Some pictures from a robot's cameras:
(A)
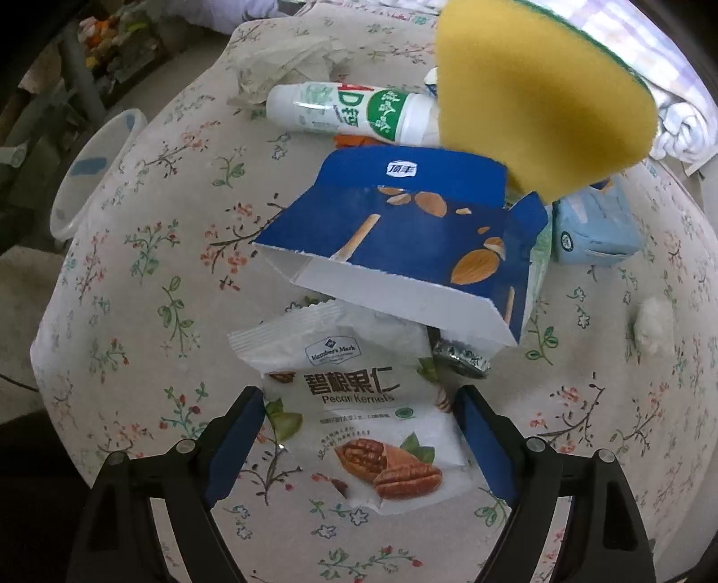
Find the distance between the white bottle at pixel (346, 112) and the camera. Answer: around 11.1 centimeters
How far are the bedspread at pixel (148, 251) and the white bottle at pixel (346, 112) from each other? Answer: around 14.3 centimeters
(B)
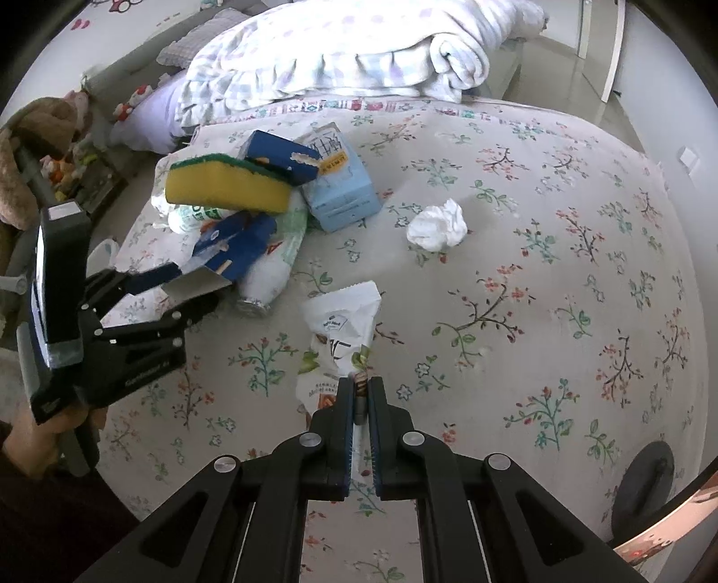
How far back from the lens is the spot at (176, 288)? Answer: around 18.1 centimeters
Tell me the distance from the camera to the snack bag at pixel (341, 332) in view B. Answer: around 14.2 centimeters
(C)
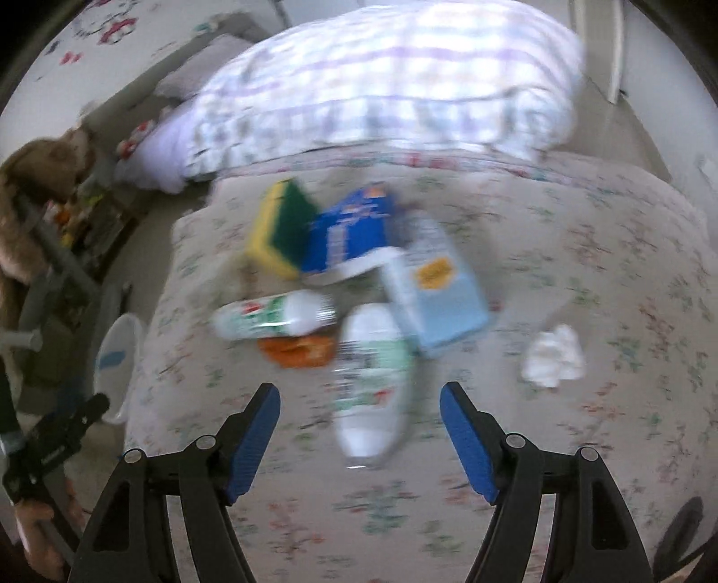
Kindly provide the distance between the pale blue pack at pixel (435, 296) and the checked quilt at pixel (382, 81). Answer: around 23.0 centimeters
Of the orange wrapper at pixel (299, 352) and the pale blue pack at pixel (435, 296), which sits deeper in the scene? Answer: the orange wrapper
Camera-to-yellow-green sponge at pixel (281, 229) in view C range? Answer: around 21.7 centimeters
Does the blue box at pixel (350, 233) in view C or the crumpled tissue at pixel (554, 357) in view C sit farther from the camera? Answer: the blue box
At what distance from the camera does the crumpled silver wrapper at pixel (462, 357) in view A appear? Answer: around 9.6 centimeters
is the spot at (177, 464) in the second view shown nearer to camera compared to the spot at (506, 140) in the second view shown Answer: yep
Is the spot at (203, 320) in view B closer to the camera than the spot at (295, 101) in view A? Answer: nope
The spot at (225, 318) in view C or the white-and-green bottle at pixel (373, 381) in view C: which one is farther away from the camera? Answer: the spot at (225, 318) in view C
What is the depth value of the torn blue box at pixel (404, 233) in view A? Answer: around 8.7 centimeters
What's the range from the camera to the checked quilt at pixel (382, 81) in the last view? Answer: around 20.6 centimeters
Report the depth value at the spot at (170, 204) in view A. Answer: around 13.9 centimeters
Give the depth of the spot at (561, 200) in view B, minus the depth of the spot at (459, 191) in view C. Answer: -5.8 centimeters
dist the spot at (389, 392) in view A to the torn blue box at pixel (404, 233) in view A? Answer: around 5.7 centimeters
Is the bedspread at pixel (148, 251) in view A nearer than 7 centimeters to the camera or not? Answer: nope
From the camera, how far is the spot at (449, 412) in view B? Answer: around 15.6 centimeters
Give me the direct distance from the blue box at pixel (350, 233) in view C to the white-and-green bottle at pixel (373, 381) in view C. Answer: around 10.7 centimeters
